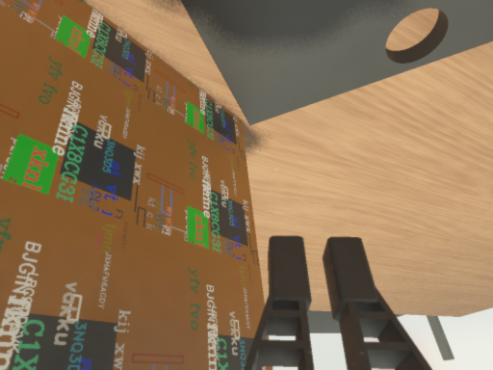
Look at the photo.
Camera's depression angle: 34°
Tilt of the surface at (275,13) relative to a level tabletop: 0°
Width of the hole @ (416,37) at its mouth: 3.4 cm
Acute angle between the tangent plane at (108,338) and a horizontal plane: 90°
